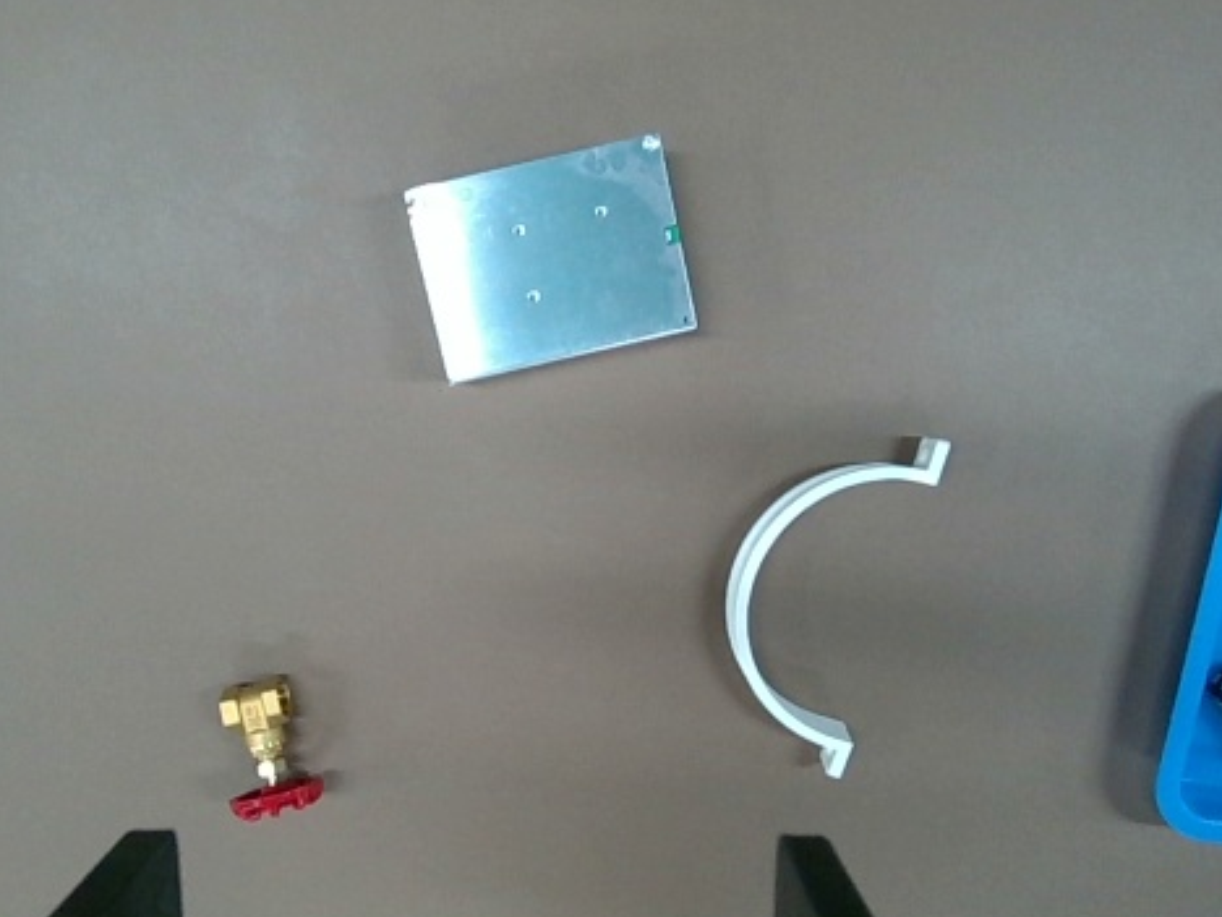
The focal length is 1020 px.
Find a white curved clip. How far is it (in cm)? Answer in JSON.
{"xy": [821, 730], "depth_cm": 57.2}
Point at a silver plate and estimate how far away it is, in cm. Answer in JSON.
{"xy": [552, 259], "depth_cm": 50.8}
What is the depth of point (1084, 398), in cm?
56.6
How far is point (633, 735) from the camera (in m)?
0.60
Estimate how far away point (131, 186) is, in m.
0.54
